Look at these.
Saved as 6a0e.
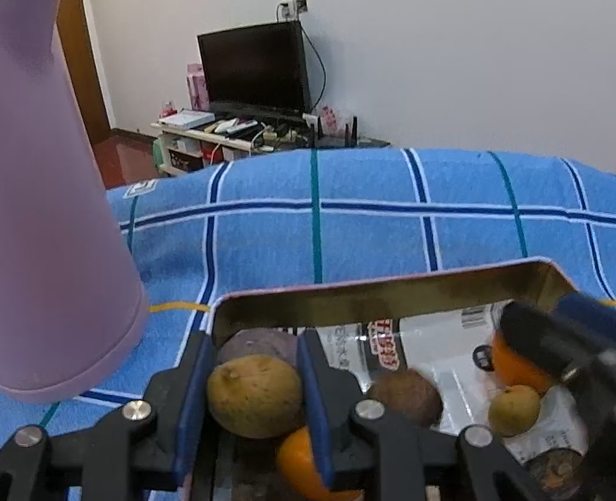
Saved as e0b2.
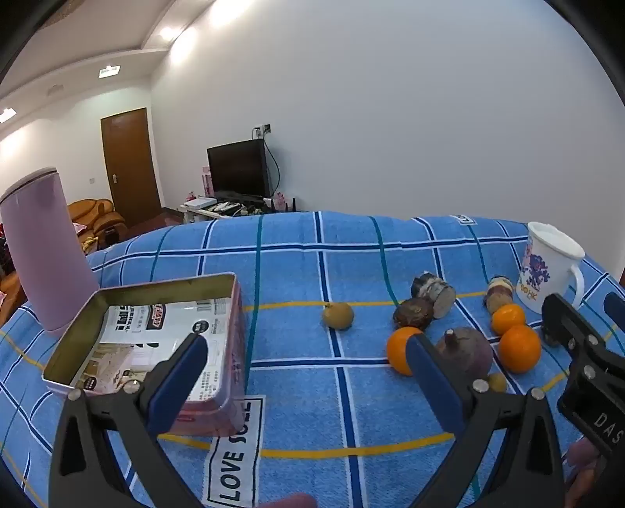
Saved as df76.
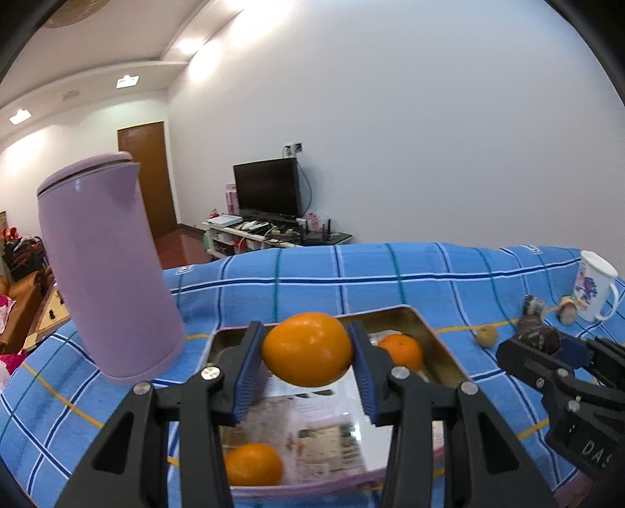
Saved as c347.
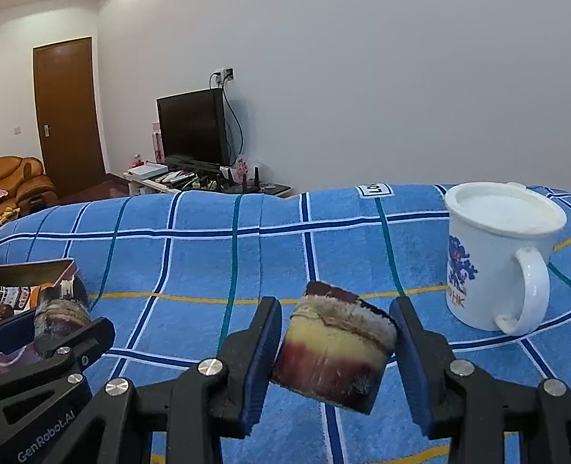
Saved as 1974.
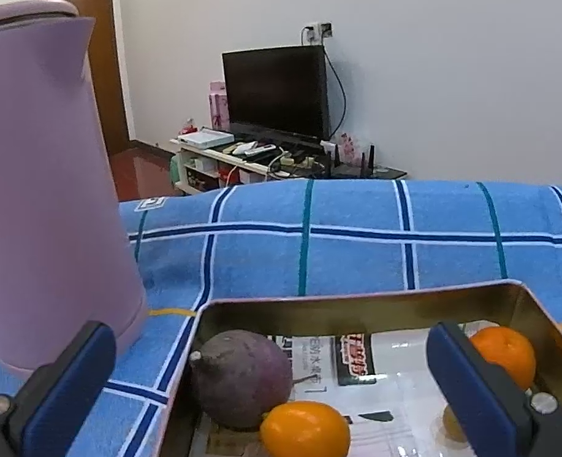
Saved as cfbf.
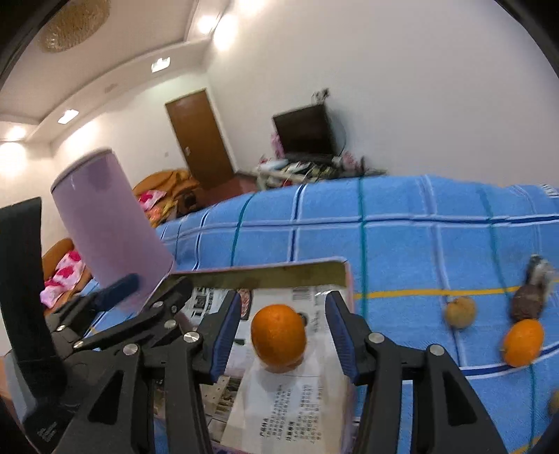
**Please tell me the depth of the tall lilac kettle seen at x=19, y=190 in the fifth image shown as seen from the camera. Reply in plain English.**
The camera is 0.161 m from the tall lilac kettle seen at x=19, y=190 in the fifth image shown.

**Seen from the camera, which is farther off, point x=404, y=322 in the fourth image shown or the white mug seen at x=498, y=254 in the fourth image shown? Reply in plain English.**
The white mug seen at x=498, y=254 in the fourth image shown is further away.

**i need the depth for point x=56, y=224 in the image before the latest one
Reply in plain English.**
Roughly 0.181 m from the viewpoint.

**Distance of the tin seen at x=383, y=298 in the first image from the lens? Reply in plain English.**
Looks like 0.189 m.

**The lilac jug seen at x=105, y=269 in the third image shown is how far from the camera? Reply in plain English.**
The camera is 0.154 m from the lilac jug seen at x=105, y=269 in the third image shown.

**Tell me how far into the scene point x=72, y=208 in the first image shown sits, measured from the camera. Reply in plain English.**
0.152 m.

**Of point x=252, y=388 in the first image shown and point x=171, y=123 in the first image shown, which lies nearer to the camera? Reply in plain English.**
Point x=252, y=388 in the first image shown, by the look of it.

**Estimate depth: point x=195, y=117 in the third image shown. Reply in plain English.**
Roughly 2.432 m.

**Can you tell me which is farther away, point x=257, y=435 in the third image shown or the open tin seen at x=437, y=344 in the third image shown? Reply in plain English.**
The open tin seen at x=437, y=344 in the third image shown sits farther back.

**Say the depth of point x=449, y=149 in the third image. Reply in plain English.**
Approximately 0.966 m.

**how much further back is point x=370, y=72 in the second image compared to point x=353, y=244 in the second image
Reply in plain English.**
About 0.630 m further away.

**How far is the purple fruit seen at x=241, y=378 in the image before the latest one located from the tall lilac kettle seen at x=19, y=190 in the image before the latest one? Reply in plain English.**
My estimate is 0.146 m.

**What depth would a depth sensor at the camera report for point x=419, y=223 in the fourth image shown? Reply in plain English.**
0.305 m.

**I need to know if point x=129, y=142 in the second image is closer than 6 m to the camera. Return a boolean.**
true

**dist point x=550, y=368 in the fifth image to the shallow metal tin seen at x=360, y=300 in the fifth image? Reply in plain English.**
Looks like 0.121 m.

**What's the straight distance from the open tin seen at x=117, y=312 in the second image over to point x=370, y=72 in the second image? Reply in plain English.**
I'd say 1.418 m.

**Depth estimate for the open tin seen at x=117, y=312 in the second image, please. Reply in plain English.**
About 0.228 m.

